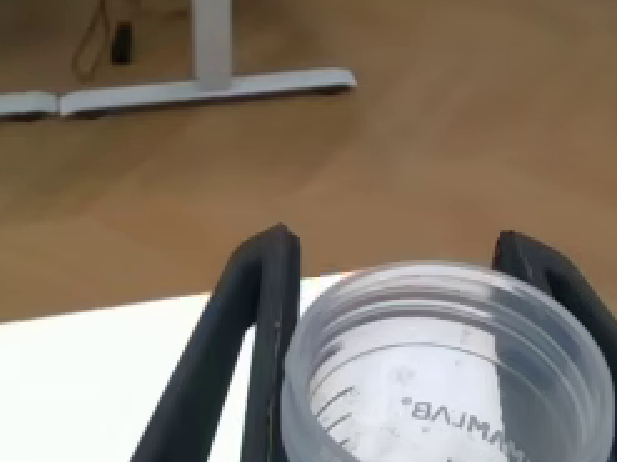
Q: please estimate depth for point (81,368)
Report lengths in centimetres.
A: 28 centimeters from the camera.
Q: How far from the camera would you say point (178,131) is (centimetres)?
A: Depth: 159 centimeters.
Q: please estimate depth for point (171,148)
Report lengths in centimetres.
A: The depth is 154 centimeters.
